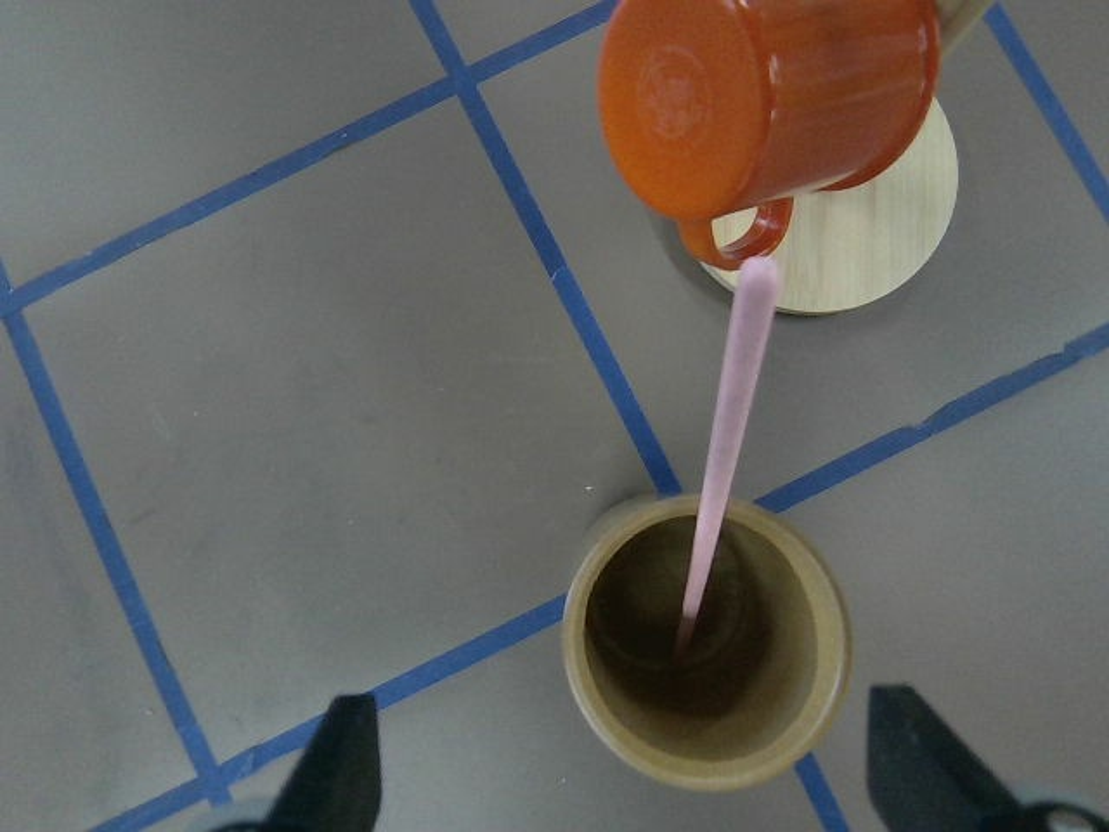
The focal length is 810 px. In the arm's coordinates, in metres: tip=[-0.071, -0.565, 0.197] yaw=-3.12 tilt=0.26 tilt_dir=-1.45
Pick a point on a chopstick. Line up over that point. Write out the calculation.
Chopstick: pixel (728, 432)
Going straight down, the gripper lands at: (602, 617)
Offset right in the picture ≈ 0.028 m
Offset up in the picture ≈ 0.056 m
Picture right, in the arm's axes = (cos(yaw), sin(yaw)) = (cos(-3.12), sin(-3.12)) = (-1.000, -0.022)
Picture up, in the arm's axes = (-sin(yaw), cos(yaw)) = (0.022, -1.000)
Move = offset right × picture right + offset up × picture up = 0.028 × (-1.000, -0.022) + 0.056 × (0.022, -1.000) = (-0.027, -0.057) m
New position = tip + move = (-0.071, -0.565) + (-0.027, -0.057) = (-0.098, -0.622) m
Length of the move = √((-0.027)² + (-0.057)²) = 0.063 m
Lined up already (within 0.02 m)? 0.063 ≥ 0.02, so no
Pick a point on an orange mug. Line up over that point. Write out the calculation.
Orange mug: pixel (765, 85)
Going straight down, the gripper lands at: (602, 617)
Offset right in the picture ≈ 0.041 m
Offset up in the picture ≈ 0.140 m
Picture right, in the arm's axes = (cos(yaw), sin(yaw)) = (cos(-3.12), sin(-3.12)) = (-1.000, -0.022)
Picture up, in the arm's axes = (-sin(yaw), cos(yaw)) = (0.022, -1.000)
Move = offset right × picture right + offset up × picture up = 0.041 × (-1.000, -0.022) + 0.140 × (0.022, -1.000) = (-0.038, -0.141) m
New position = tip + move = (-0.071, -0.565) + (-0.038, -0.141) = (-0.109, -0.706) m
Length of the move = √((-0.038)² + (-0.141)²) = 0.146 m
Lined up already (within 0.02 m)? 0.146 ≥ 0.02, so no
